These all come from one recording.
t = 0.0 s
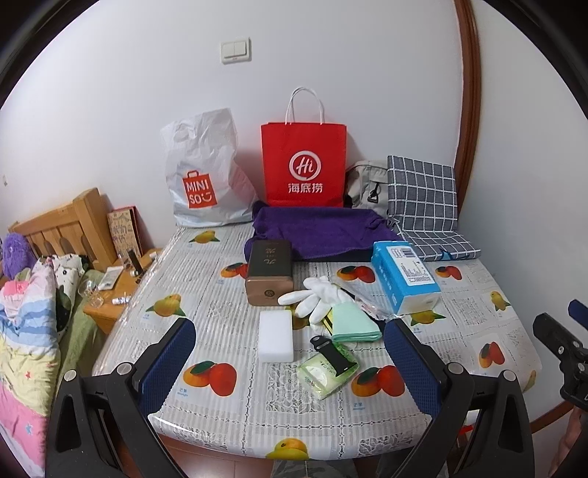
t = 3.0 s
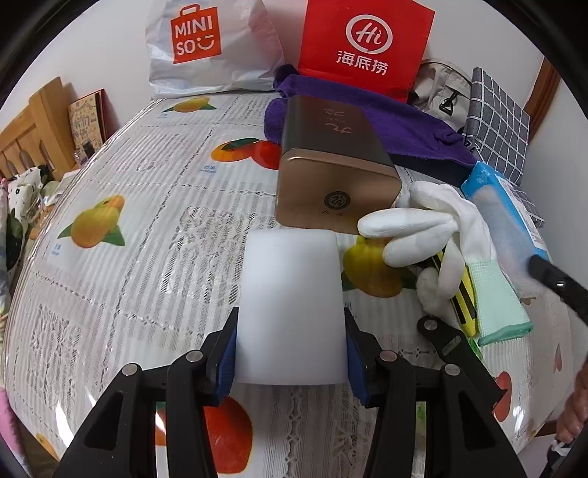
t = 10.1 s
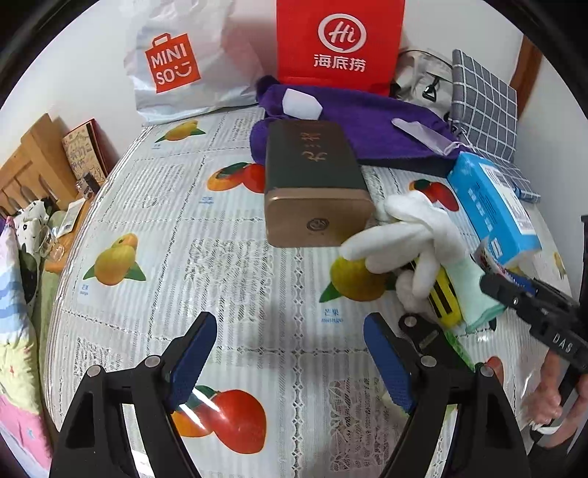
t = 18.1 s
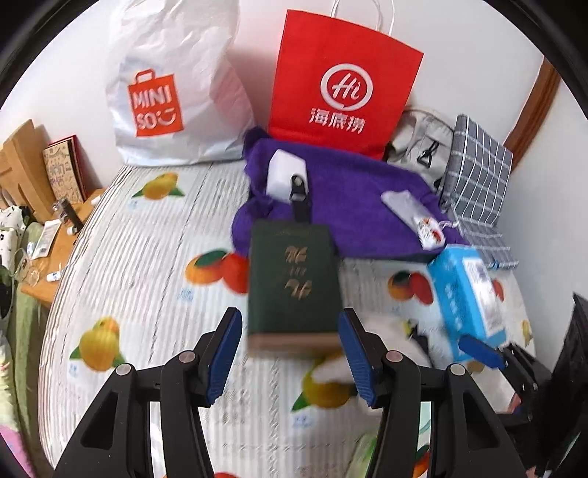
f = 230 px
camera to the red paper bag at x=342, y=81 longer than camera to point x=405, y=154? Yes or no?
No
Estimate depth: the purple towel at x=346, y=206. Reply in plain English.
Judging by eye, the purple towel at x=346, y=206 is 33.6 centimeters from the camera.
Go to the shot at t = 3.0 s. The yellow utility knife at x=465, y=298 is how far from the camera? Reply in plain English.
Along the camera's viewing axis, the yellow utility knife at x=465, y=298 is 12.1 centimeters out.
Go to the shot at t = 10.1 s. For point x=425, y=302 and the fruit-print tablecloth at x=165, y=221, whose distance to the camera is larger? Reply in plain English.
For point x=425, y=302 versus the fruit-print tablecloth at x=165, y=221, the deeper object is the fruit-print tablecloth at x=165, y=221.
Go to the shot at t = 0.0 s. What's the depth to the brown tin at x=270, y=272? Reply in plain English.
The photo places the brown tin at x=270, y=272 at a depth of 38.1 centimeters.
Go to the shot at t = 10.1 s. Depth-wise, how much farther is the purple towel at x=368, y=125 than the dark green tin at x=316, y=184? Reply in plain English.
The purple towel at x=368, y=125 is farther from the camera than the dark green tin at x=316, y=184 by 16.4 centimeters.
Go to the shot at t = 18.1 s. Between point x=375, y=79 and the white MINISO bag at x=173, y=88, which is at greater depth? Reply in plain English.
Of point x=375, y=79 and the white MINISO bag at x=173, y=88, the more distant from the viewpoint is point x=375, y=79.
